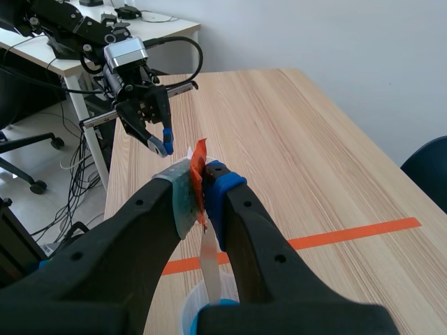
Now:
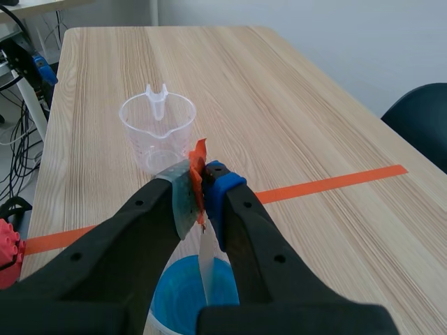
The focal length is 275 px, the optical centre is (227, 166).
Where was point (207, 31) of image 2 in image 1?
[241, 77]
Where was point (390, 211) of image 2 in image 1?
[398, 265]
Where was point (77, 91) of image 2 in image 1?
[132, 142]
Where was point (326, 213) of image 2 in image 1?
[337, 264]
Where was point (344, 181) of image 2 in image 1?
[357, 233]
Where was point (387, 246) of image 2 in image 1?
[392, 299]
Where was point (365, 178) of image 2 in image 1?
[378, 230]
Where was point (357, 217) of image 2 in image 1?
[365, 269]
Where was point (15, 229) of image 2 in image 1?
hidden
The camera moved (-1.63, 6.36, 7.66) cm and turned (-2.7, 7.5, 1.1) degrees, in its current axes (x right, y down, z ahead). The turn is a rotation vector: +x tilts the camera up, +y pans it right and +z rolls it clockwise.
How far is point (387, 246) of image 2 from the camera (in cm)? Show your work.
In image 1: (392, 299)
Lens distortion: small
Corrected for the turn = (392, 299) rotated by (2.7, -7.5, -1.1) degrees = (346, 273)
Disparity in x = 346 − 387 = -41 px
Pixels from centre = 346 − 227 = 119 px
Depth = (focal length × move right − pixels from centre × move ahead) ÷ disparity = (275 × (-1.63) − 119 × 7.66) ÷ (-41) = (-448.25 − 911.54) ÷ (-41) = -1359.79 ÷ (-41) = 33.2 cm
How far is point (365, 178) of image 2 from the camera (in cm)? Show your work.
In image 1: (378, 230)
Lens distortion: small
Corrected for the turn = (378, 230) rotated by (2.7, -7.5, -1.1) degrees = (334, 211)
Disparity in y = 211 − 178 = 33 px
Pixels from centre = 211 − 166 = 45 px
Depth = (focal length × move down − pixels from centre × move ahead) ÷ disparity = (275 × 6.36 − 45 × 7.66) ÷ 33 = (1749 − 344.7) ÷ 33 = 1404.3 ÷ 33 = 42.6 cm
